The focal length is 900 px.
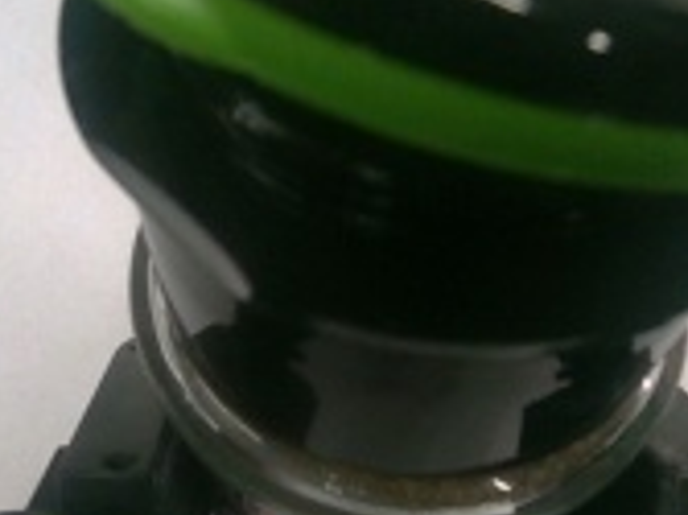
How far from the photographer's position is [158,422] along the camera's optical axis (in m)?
0.08

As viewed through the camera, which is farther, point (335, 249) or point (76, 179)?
point (76, 179)

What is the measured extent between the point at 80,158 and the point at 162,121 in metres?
0.13

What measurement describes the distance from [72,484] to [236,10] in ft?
0.14

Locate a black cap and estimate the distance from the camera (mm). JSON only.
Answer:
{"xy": [512, 39], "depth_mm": 44}

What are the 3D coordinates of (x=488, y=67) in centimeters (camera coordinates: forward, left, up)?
(4.4, -0.7, 0.9)

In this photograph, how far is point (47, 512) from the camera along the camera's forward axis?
68 millimetres

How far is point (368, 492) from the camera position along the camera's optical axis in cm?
6.5

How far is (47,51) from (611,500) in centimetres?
15.1

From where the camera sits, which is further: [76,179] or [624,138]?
[76,179]

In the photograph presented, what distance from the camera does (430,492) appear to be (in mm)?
65

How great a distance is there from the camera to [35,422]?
14.1cm

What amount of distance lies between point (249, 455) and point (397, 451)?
0.038 ft

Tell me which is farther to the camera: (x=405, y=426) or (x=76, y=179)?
(x=76, y=179)

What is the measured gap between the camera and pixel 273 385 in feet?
0.20

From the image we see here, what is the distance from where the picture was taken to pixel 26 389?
144 millimetres

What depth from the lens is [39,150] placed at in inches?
6.80

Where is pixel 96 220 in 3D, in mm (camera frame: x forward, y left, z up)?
(164, 46, 7)
